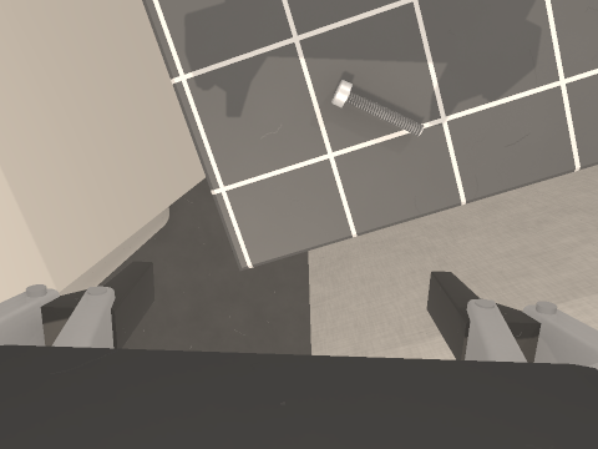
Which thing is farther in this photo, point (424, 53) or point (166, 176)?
point (166, 176)

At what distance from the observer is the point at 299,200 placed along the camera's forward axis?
0.792 ft

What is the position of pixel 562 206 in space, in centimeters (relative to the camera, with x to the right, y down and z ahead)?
(35.7, -2.5, 67.4)

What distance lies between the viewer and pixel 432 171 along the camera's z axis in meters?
0.237

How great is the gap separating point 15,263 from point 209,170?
0.197 m

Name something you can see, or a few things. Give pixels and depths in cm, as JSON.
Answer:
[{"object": "bolt", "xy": [374, 109], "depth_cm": 22.2}]

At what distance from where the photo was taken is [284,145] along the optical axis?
0.235 metres

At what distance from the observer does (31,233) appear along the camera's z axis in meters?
0.372

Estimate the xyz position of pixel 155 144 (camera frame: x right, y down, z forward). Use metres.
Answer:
(-0.213, -0.119, 0.723)

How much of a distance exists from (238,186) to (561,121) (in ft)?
0.507

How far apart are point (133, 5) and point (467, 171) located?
2.541 feet

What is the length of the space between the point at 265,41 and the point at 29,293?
15.4 cm

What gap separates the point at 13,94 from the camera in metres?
0.403

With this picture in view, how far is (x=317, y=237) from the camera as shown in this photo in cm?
24.6

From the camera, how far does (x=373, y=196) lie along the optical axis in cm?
24.1

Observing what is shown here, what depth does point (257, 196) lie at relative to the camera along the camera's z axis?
0.791 ft
